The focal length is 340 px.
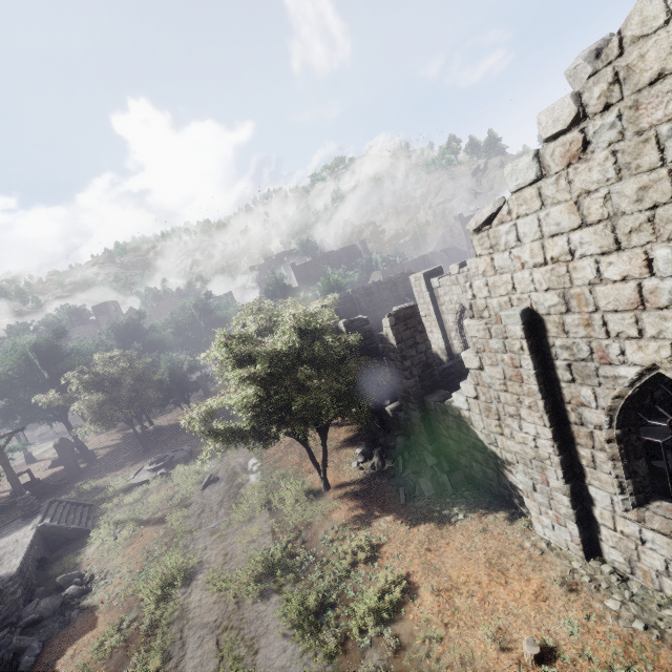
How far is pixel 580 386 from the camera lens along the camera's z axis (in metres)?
6.41

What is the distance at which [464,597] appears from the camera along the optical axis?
7.70m

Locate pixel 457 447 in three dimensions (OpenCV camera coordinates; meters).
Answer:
(4.08, 3.76, 11.30)

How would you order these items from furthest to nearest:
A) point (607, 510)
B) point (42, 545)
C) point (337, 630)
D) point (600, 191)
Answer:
point (42, 545) > point (337, 630) > point (607, 510) > point (600, 191)

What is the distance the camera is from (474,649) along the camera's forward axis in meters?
6.65

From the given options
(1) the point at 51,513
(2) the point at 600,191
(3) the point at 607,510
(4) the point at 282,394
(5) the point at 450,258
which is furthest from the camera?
(5) the point at 450,258

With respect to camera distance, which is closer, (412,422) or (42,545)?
(412,422)

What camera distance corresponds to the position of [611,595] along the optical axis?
22.1 feet

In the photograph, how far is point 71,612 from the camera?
1205 cm

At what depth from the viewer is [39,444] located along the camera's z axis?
45250 mm

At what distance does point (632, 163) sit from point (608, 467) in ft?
17.8

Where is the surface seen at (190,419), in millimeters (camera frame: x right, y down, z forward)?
(-4927, 2828, 11383)

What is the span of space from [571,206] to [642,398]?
11.5 ft

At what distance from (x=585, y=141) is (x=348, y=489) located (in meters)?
12.8

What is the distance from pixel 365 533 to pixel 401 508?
4.87 feet

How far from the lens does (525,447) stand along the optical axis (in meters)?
7.83

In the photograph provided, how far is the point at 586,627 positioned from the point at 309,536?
7.90m

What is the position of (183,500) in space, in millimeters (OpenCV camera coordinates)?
(-8135, 8750, 17891)

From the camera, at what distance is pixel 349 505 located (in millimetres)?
12453

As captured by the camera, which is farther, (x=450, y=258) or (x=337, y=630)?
(x=450, y=258)

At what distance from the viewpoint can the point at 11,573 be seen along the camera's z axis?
42.7 ft

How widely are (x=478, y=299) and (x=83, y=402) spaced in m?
28.5
